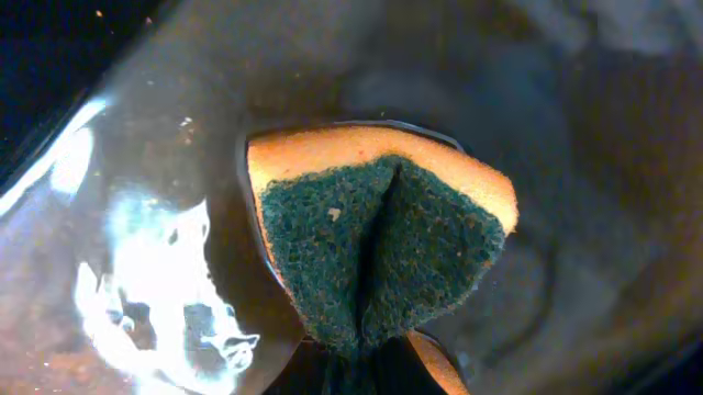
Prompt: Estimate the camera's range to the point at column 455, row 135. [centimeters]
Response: ~8.5 centimeters

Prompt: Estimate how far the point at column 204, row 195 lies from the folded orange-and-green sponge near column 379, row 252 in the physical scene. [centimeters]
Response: ~4.2 centimeters

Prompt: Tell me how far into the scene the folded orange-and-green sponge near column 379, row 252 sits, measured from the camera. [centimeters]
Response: ~7.2 centimeters

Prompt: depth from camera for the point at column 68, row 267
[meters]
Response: ~0.082 meters

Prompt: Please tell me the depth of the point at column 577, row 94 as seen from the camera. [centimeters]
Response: ~9.1 centimeters

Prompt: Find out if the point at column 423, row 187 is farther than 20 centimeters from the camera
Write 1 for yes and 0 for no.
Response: 0

